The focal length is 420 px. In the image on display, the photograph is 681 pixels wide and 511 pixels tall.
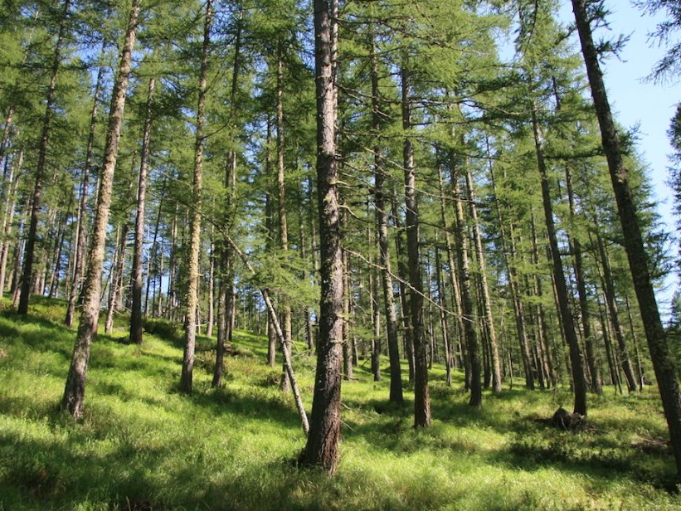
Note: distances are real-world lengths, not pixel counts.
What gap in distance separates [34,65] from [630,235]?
67.4 ft

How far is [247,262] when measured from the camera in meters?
10.2

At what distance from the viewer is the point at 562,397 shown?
20843 mm

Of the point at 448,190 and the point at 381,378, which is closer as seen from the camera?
the point at 448,190

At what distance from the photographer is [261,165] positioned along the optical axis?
80.5 feet

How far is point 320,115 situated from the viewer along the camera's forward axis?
7.74m

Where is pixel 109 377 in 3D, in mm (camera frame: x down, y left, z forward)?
(3643, 6922, 11938)

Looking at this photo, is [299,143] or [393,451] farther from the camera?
[299,143]

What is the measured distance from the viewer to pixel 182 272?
36127mm

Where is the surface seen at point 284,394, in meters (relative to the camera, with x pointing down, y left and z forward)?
(4.90, 2.01, 14.65)

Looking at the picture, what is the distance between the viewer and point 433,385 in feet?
82.2

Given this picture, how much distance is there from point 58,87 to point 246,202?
988 centimetres

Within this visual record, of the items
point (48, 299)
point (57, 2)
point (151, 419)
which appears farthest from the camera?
point (48, 299)

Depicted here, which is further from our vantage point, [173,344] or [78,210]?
[78,210]

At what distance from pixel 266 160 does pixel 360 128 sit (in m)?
9.44

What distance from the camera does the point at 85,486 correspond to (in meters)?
4.94

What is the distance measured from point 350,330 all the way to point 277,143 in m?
8.87

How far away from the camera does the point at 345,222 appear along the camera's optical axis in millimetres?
20652

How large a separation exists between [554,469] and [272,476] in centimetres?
669

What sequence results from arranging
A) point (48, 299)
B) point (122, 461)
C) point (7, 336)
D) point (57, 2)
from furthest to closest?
point (48, 299) → point (57, 2) → point (7, 336) → point (122, 461)

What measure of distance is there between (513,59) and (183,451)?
38.2 ft

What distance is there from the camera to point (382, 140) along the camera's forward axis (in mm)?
12089

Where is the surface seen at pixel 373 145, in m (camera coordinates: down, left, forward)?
(-3.14, -0.89, 12.43)
